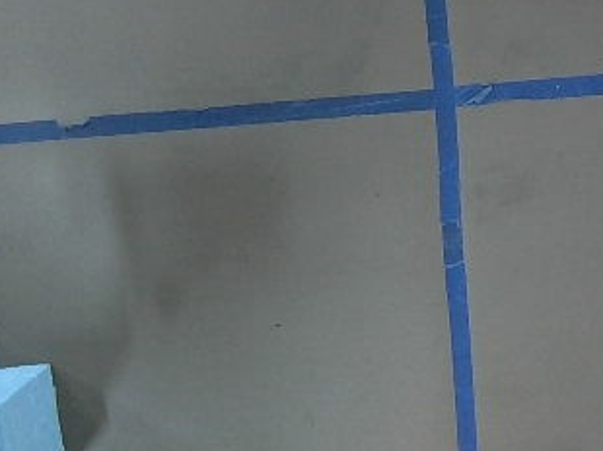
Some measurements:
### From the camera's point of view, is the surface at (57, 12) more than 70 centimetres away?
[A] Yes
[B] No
[B] No

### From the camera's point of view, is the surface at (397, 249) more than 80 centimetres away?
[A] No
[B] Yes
[A] No

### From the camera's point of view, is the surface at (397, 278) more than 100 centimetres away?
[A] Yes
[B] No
[B] No

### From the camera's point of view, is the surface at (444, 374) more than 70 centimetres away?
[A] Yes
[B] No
[B] No

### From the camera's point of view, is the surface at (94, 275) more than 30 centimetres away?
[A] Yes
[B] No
[A] Yes

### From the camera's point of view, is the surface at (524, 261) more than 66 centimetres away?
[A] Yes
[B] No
[B] No

